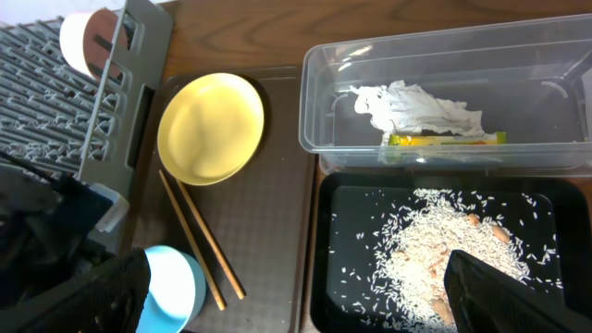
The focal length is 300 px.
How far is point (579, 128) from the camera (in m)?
0.339
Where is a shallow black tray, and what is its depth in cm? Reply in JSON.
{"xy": [344, 202], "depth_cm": 39.5}
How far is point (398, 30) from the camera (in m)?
0.442
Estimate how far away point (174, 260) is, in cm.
41.6
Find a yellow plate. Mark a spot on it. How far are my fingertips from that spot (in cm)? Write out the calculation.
Where the fingertips would meet: pixel (292, 275), depth ≈ 9.5 cm
Yellow plate: pixel (210, 129), depth ≈ 48.5 cm
Forward = object depth - fingertip depth = 48.5 - 9.5 = 39.0 cm
Right of the fingertips ≈ -13.3 cm
Down from the fingertips ≈ -9.3 cm
Total distance = √(forward² + right² + down²) = √(39.0² + (-13.3)² + (-9.3)²) = 42.2 cm
